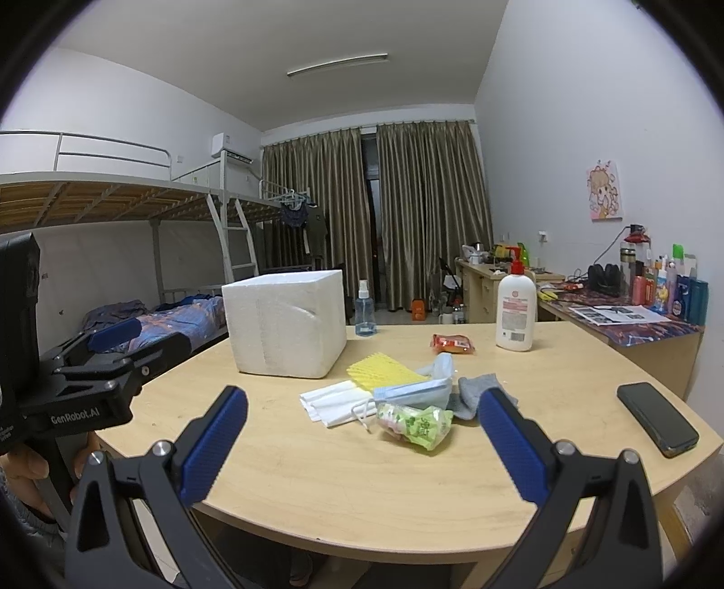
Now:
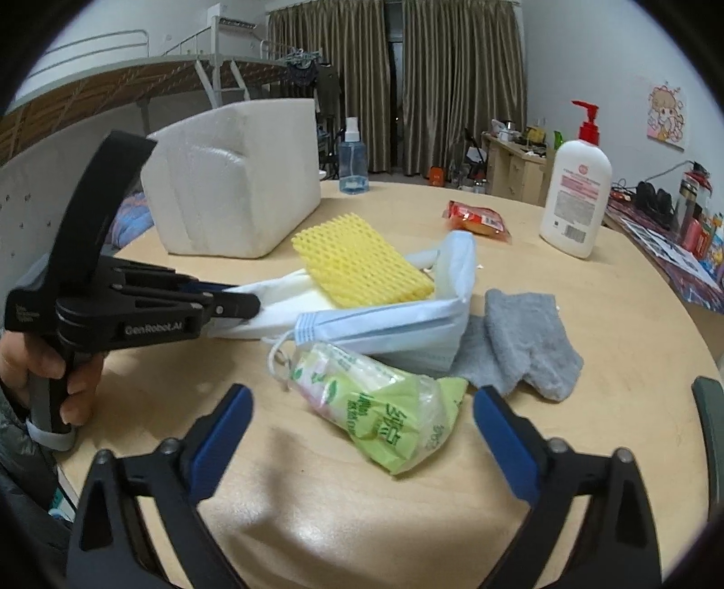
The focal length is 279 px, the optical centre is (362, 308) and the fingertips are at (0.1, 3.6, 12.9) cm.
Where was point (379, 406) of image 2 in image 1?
[418, 419]
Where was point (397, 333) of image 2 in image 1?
[422, 393]
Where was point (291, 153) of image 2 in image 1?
[334, 311]
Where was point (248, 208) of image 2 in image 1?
[318, 347]
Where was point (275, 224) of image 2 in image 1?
[330, 357]
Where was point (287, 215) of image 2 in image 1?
[333, 351]
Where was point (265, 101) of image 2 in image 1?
[322, 275]
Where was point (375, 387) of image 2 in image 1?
[415, 414]
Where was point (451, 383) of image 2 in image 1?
[447, 412]
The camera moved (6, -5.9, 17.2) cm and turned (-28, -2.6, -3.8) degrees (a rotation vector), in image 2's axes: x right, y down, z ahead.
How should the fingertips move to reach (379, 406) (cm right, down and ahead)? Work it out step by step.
Match in image 1: (418, 419)
Lens distortion: too large to triangulate
Depth ≈ 10.8 cm
Right of the camera ≈ 0.7 cm
Down from the camera ≈ 4.0 cm
Offset = (right, down, depth) − fingertips = (0.7, 4.0, 10.8) − (0.1, 3.6, 12.9) = (0.6, 0.4, -2.1) cm
Between the fingers? yes
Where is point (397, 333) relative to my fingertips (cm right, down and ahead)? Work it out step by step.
Match in image 1: (422, 393)
Lens distortion: too large to triangulate
Depth ≈ 12.7 cm
Right of the camera = (x − centre x) × depth / focal length = (397 − 362) × 12.7 / 279 = 1.6 cm
Down from the camera = (y − centre y) × depth / focal length = (333 − 308) × 12.7 / 279 = 1.1 cm
Offset = (right, down, depth) − fingertips = (1.6, 1.1, 12.7) − (0.1, 3.6, 12.9) = (1.5, -2.5, -0.2) cm
Between the fingers? no
